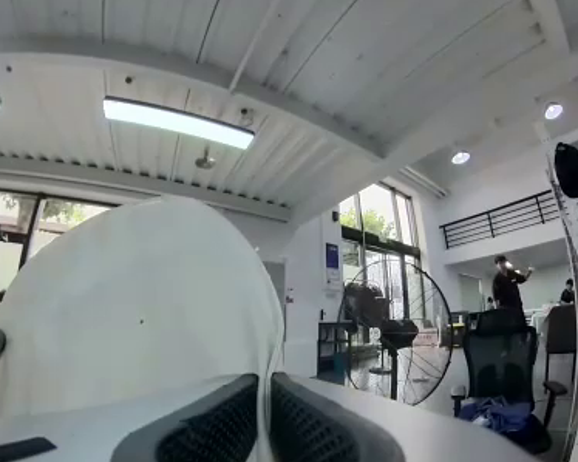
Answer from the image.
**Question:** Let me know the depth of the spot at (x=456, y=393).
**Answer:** 3.4 feet

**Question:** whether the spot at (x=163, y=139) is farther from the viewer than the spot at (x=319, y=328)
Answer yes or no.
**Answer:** no

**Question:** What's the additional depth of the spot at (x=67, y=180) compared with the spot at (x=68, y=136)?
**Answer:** 1.4 feet

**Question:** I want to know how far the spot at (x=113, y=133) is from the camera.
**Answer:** 7.1 feet

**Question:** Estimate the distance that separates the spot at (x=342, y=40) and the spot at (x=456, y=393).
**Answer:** 8.0 feet

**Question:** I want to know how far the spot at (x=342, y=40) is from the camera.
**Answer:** 5.0 feet

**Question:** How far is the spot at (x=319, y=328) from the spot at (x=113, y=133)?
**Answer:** 12.6 feet

